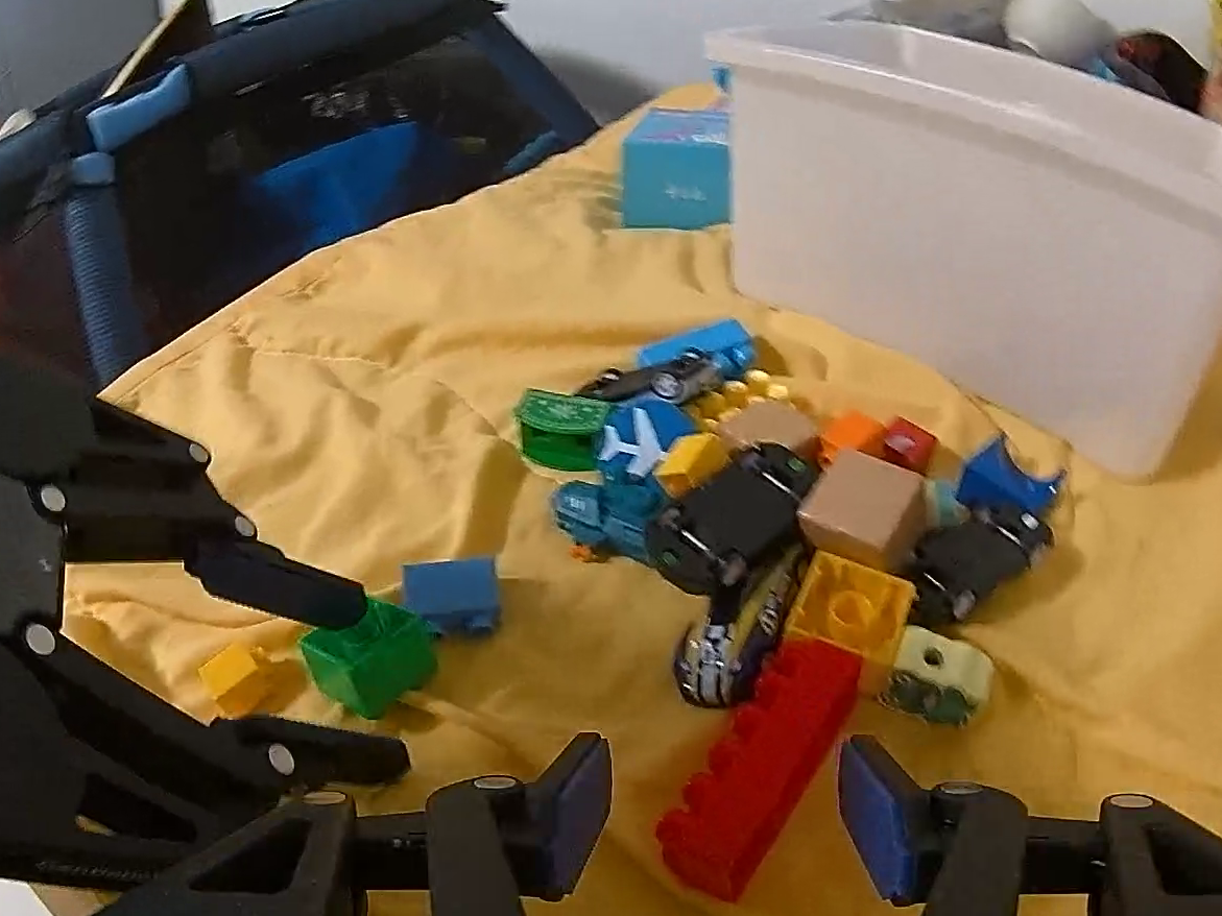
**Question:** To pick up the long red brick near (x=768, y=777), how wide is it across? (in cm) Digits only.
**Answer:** 2.6

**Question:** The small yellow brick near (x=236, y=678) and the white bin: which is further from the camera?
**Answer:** white bin

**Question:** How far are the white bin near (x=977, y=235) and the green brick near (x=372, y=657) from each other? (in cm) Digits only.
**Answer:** 27.7

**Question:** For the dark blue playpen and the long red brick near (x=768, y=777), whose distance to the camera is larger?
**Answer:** dark blue playpen

